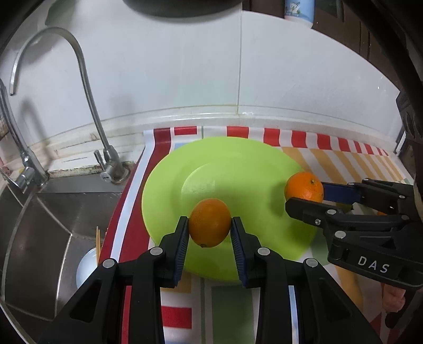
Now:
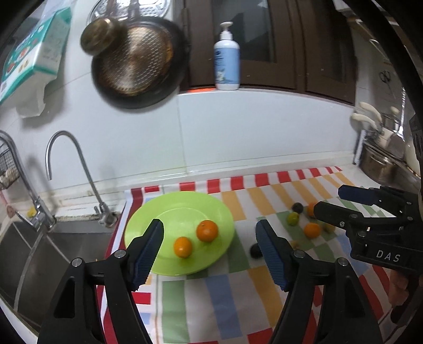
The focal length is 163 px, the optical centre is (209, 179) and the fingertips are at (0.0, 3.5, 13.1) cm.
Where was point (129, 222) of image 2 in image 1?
[148, 179]
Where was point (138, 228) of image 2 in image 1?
[160, 188]
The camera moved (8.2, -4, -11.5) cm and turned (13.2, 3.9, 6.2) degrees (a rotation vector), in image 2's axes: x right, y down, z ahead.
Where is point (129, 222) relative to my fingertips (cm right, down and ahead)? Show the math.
Match in image 1: (148, 179)
Lens distortion: too large to triangulate
Depth ~ 30.6 cm
Right of the camera ~ -16.9 cm
Down from the camera ~ 9.0 cm
Offset = (right, down, depth) - fingertips = (-16.9, 9.0, 30.6) - (0.0, 3.5, 13.1) = (-16.9, 5.5, 17.5) cm
Between the fingers? no
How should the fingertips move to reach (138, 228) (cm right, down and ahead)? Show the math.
Match in image 1: (160, 188)
Lens distortion: too large to triangulate
Depth ~ 30.1 cm
Right of the camera ~ -14.5 cm
Down from the camera ~ 10.0 cm
Offset = (right, down, depth) - fingertips = (-14.5, 10.0, 30.1) - (0.0, 3.5, 13.1) = (-14.5, 6.5, 17.0) cm
Between the fingers? no
